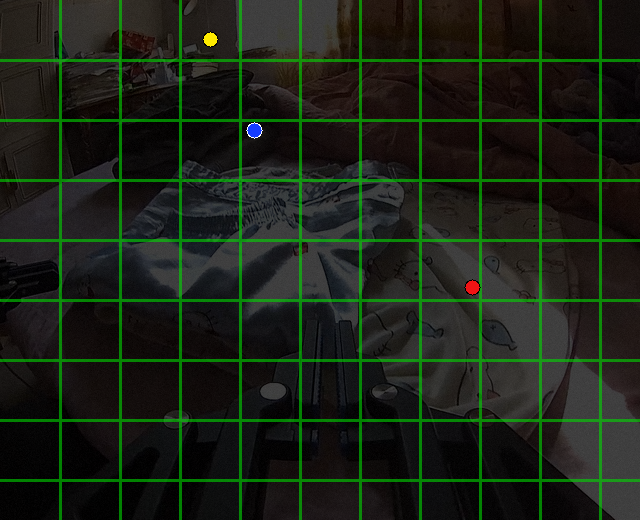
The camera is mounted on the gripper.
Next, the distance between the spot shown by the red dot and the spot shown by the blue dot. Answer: It's about 55.4cm.
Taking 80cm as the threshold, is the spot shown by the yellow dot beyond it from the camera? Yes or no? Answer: Yes.
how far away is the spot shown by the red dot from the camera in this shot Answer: I'd estimate 22.3cm.
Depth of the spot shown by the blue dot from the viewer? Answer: Roughly 61.6cm from the viewpoint.
